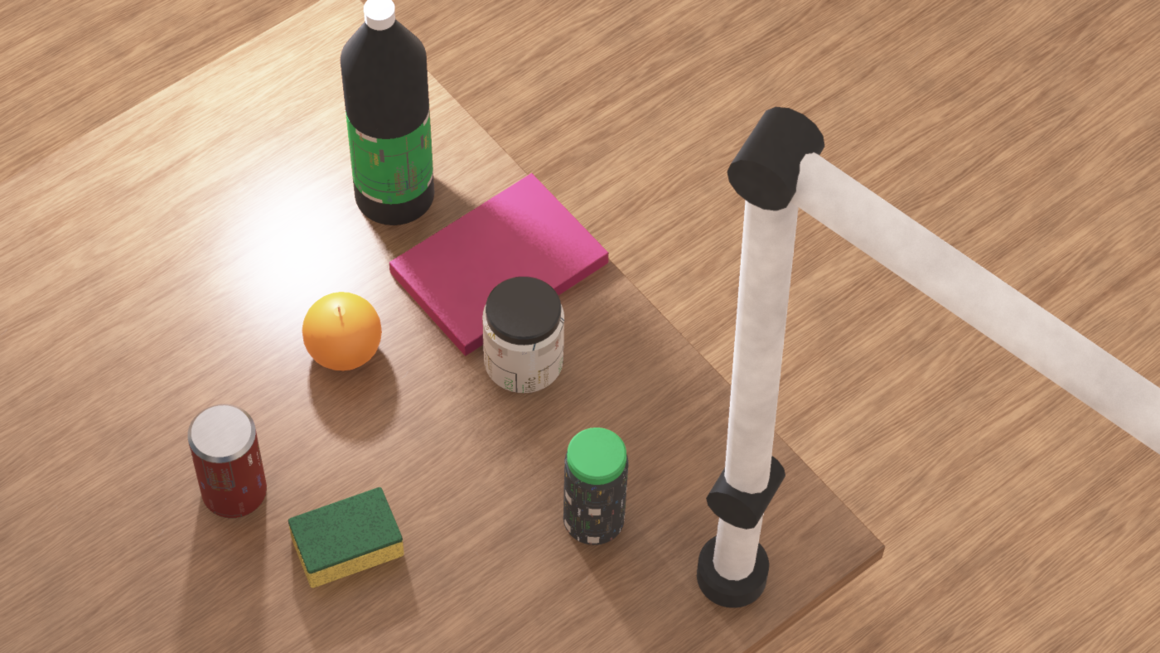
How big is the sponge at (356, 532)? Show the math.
True size ~ 10.1 cm
Edge pixels: (298, 554), (394, 519)
Size in pixels = sqrt((394 - 298)**2 + (554 - 519)**2) = 102 px
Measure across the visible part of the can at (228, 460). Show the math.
True size ~ 6.5 cm
Edge pixels: (195, 467), (260, 454)
Size in pixels = sqrt((260 - 195)**2 + (467 - 454)**2) = 66 px
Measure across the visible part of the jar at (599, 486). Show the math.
True size ~ 6.0 cm
Edge pixels: (564, 485), (626, 487)
Size in pixels = sqrt((626 - 564)**2 + (487 - 485)**2) = 62 px
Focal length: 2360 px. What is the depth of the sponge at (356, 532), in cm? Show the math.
Distance from the camera = focal length * true size / size in pixels = 2360 * 10.1 / 102 = 233.7 cm
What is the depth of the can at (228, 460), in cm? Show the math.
Distance from the camera = focal length * true size / size in pixels = 2360 * 6.5 / 66 = 232.4 cm
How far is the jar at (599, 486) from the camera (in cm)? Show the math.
Distance from the camera = focal length * true size / size in pixels = 2360 * 6.0 / 62 = 228.4 cm
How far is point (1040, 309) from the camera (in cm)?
175.2
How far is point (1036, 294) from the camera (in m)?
3.382
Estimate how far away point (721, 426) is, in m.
2.440
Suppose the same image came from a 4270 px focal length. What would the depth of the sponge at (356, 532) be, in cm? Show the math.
Distance from the camera = focal length * true size / size in pixels = 4270 * 10.1 / 102 = 422.8 cm
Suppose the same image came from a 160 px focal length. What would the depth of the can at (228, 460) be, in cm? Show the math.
Distance from the camera = focal length * true size / size in pixels = 160 * 6.5 / 66 = 15.8 cm
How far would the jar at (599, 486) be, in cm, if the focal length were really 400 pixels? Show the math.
Distance from the camera = focal length * true size / size in pixels = 400 * 6.0 / 62 = 38.7 cm
